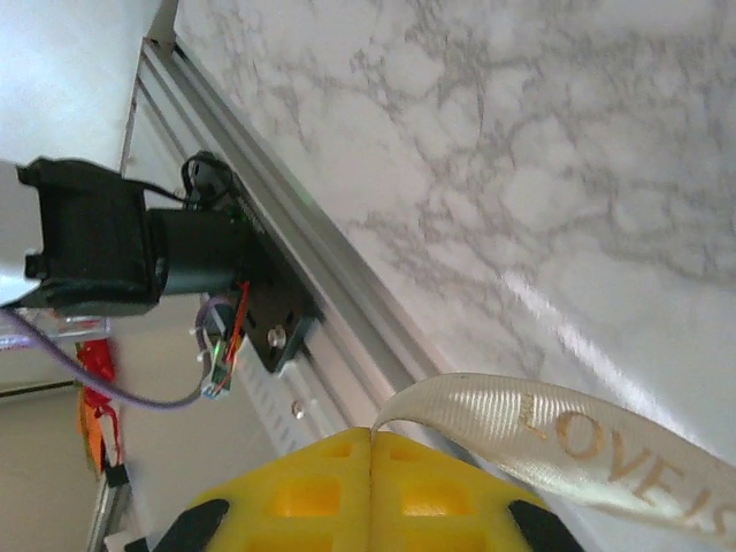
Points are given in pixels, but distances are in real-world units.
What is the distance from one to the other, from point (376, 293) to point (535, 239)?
0.10 metres

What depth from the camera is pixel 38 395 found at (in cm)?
270.5

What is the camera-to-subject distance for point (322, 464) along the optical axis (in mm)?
75

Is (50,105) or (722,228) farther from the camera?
(50,105)

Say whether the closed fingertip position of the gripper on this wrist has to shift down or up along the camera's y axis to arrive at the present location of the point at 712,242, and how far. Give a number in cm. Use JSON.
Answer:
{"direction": "up", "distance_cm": 4.8}

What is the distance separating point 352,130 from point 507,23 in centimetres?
10.0

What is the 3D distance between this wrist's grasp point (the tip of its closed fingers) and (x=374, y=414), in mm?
167

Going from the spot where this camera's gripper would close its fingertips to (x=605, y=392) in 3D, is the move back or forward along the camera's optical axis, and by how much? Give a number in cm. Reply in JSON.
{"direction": "forward", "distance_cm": 6.9}

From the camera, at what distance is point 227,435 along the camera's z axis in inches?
15.67

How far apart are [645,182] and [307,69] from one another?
21.1 cm

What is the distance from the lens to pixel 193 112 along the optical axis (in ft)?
1.35

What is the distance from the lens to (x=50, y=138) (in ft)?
1.68

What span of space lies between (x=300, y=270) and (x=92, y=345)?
0.52m

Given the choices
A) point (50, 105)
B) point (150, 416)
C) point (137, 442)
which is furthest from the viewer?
point (137, 442)

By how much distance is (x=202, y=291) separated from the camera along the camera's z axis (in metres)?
0.32

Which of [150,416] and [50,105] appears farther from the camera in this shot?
[150,416]

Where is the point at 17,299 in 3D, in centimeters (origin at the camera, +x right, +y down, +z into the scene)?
(-17.8, 1.0, 22.8)

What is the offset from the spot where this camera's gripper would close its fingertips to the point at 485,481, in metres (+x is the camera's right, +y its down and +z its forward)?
(0.018, -0.005, -0.023)

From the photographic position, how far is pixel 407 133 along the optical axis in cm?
22.5

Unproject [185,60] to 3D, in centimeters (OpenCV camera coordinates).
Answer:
(-17.8, -21.5, 43.9)

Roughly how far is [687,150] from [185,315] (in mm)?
425

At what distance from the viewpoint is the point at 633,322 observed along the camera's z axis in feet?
0.51

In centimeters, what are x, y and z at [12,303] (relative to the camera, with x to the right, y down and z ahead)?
(-18.0, 1.2, 22.7)

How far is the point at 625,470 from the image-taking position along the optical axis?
0.297 ft

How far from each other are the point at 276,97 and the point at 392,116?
11.7 centimetres

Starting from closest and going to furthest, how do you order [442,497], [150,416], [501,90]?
[442,497]
[501,90]
[150,416]
